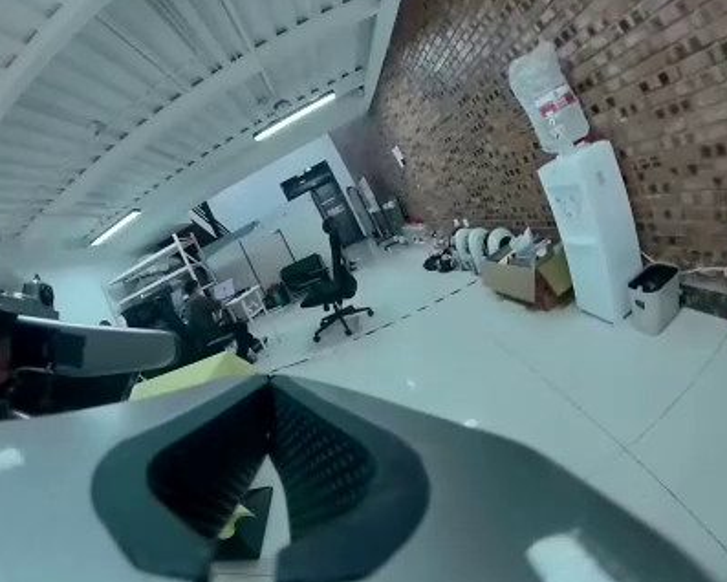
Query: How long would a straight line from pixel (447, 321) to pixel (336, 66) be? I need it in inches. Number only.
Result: 132.6
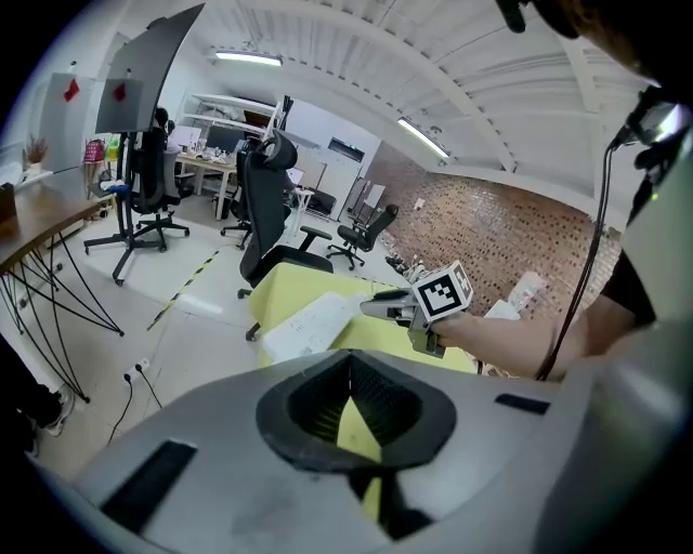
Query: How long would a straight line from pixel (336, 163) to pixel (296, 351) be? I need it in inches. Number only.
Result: 186.9
